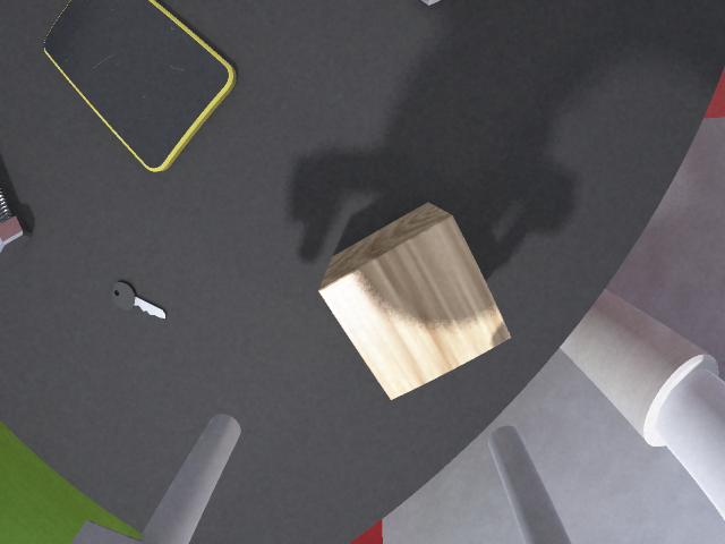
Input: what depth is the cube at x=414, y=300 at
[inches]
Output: 5.7 in.
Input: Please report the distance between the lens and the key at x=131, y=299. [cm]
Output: 20.9 cm.
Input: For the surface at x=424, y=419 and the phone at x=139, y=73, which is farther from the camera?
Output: The surface at x=424, y=419.
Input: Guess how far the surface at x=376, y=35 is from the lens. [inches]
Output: 6.7 in.
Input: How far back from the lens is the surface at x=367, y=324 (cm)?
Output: 14.9 cm.
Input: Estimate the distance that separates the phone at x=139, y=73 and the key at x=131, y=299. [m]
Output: 0.140 m.
